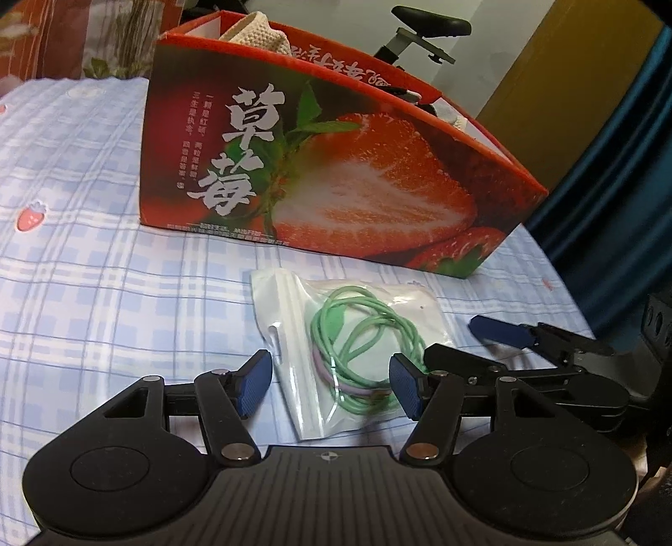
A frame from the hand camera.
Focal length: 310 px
Can you tell me which is farther away, the point at [319, 51] or the point at [290, 182]?
point at [319, 51]
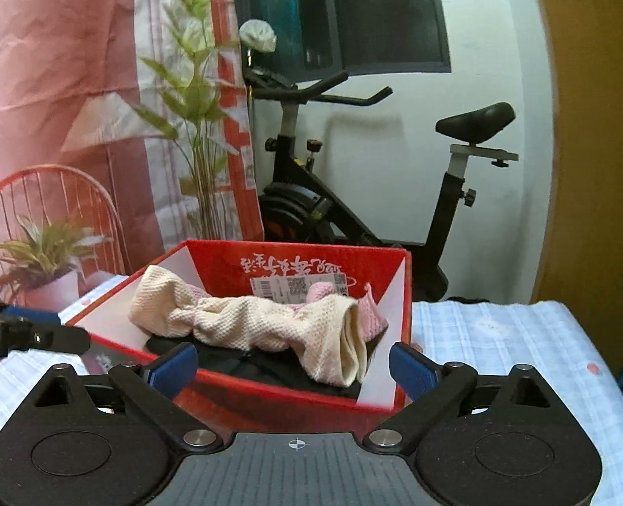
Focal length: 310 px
Can you tell me which is farther away, the point at [452, 348] or the point at [230, 192]?
point at [230, 192]
